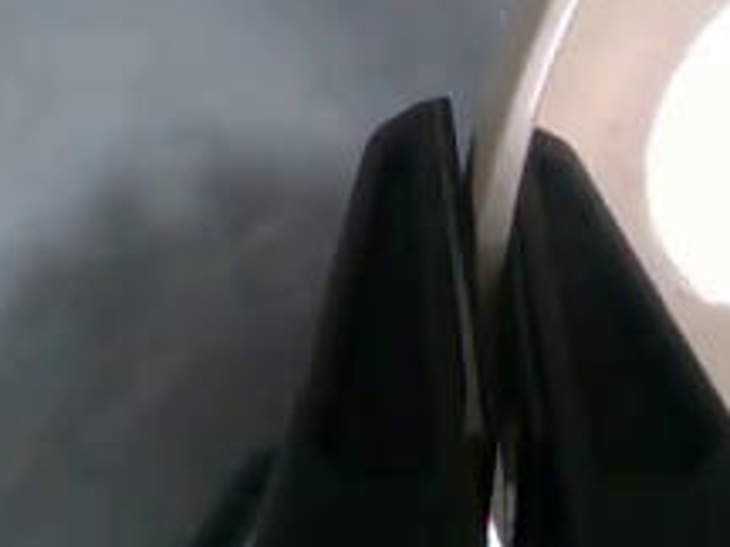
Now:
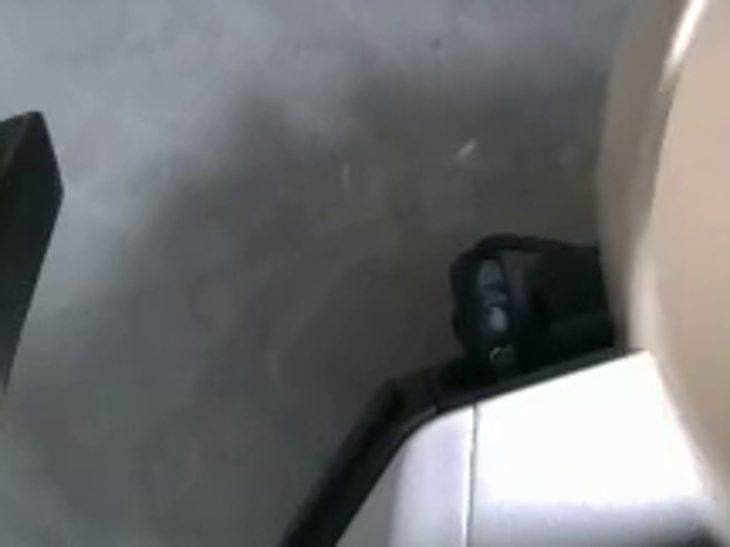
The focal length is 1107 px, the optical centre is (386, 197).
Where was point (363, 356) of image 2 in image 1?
[210, 439]
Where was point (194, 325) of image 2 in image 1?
[40, 411]
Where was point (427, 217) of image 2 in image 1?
[276, 302]
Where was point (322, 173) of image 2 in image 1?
[174, 259]
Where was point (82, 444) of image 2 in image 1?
out of view
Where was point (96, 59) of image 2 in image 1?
out of view
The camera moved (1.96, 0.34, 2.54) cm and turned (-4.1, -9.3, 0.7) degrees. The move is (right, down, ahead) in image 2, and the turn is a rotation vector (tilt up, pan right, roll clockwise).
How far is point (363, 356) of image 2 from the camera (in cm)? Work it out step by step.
Same point in image 1: (210, 439)
Lens distortion: small
Corrected for the turn = (210, 439) rotated by (4.1, 9.3, -0.7) degrees = (395, 356)
Shift in x = 395 - 363 = 32 px
Pixels from centre = 395 - 386 = 9 px
Depth = (focal length * move right - pixels from centre * move ahead) / shift = (1107 * 1.96 - 9 * 2.54) / 32 = (2169.72 - 22.86) / 32 = 2146.86 / 32 = 67.1 cm
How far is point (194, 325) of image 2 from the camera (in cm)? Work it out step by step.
Same point in image 1: (40, 411)
Lens distortion: small
Corrected for the turn = (40, 411) rotated by (4.1, 9.3, -0.7) degrees = (234, 326)
Shift in x = 234 - 194 = 40 px
Pixels from centre = 234 - 386 = -152 px
Depth = (focal length * move right - pixels from centre * move ahead) / shift = (1107 * 1.96 - (-152) * 2.54) / 40 = (2169.72 - (-386.08)) / 40 = 2555.8 / 40 = 63.9 cm
